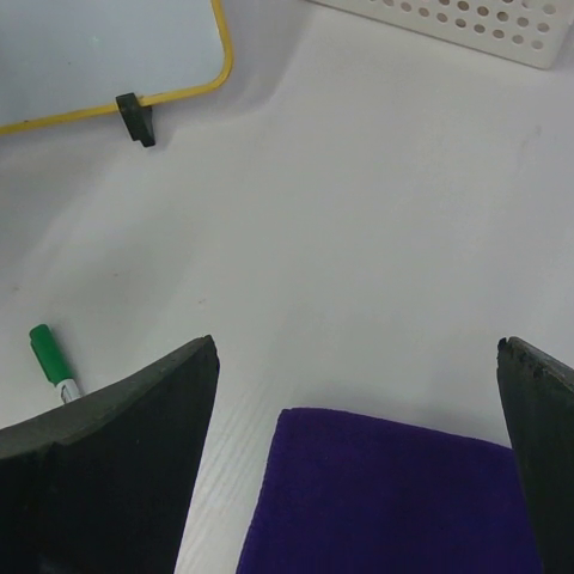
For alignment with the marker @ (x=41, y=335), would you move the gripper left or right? With the gripper as reference, the marker @ (x=41, y=335) sits to the left.
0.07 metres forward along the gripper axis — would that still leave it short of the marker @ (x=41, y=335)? Yep
